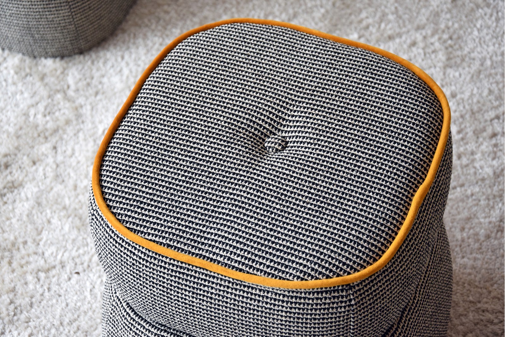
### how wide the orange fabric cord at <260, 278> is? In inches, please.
15.0 inches

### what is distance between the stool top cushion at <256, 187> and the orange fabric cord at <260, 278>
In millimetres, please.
111 millimetres

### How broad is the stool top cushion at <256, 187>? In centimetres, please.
38.4 centimetres

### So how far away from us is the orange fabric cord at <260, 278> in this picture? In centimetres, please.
76.8 centimetres

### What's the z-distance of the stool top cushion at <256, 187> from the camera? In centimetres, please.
83.1 centimetres

